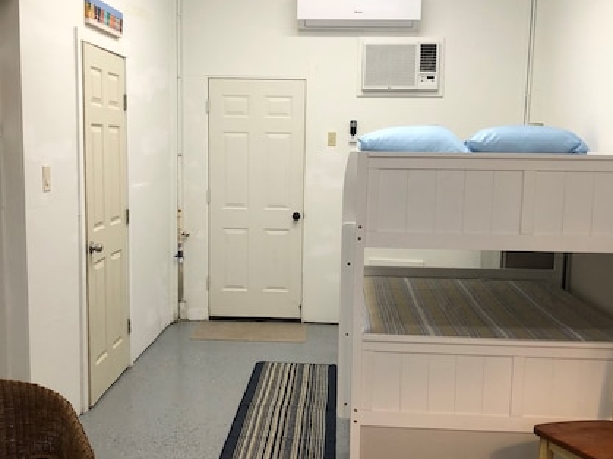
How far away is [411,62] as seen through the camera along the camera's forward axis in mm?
5588

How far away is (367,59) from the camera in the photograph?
18.4 ft

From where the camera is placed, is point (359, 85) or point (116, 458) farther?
point (359, 85)

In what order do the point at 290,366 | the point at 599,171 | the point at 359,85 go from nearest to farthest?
the point at 599,171, the point at 290,366, the point at 359,85

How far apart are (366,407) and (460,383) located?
0.39 m

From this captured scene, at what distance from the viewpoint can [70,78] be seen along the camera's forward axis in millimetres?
3629

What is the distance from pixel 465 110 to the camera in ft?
18.6

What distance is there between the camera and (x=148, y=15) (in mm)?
4925

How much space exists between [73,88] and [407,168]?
1865 mm

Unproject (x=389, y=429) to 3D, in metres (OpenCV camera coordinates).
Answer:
(0.35, 0.83, 2.96)

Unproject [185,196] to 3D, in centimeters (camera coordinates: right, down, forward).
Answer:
(-99, -27, 582)

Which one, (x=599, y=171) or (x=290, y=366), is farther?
(x=290, y=366)

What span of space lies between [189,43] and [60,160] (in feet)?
8.09

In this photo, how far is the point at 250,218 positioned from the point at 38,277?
2716 mm

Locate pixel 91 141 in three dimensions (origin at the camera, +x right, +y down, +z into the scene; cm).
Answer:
(-117, -48, 389)

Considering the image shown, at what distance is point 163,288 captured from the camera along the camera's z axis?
548cm

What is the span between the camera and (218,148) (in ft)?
19.0

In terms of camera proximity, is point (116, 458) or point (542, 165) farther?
point (116, 458)

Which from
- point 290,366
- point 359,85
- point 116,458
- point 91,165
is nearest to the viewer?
point 116,458

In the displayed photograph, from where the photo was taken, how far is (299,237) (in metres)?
5.86

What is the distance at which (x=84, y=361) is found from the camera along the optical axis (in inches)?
150

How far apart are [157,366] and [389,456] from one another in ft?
7.13

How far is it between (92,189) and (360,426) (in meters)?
1.98
